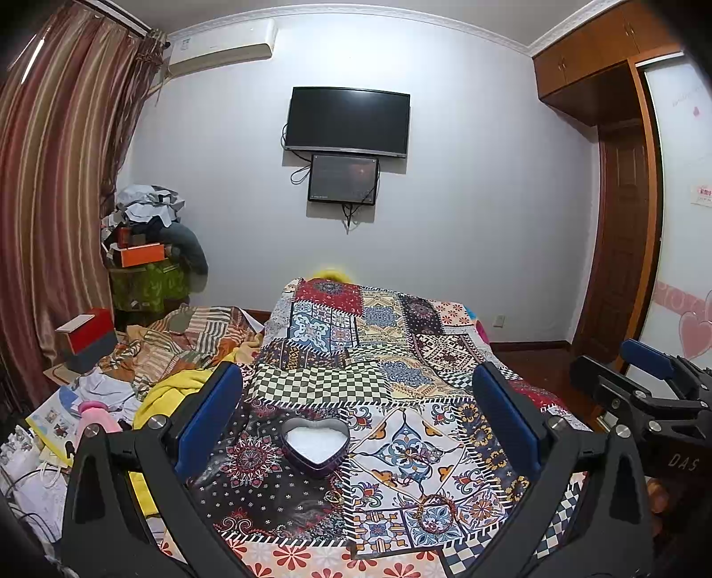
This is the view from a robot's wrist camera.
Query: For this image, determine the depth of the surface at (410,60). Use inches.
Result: 52.9
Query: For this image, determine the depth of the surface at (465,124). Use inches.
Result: 58.1
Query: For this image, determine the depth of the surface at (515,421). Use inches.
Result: 2.8
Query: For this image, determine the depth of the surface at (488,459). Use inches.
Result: 12.1
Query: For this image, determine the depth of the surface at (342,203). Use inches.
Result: 62.9
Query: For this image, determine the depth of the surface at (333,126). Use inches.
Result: 55.7
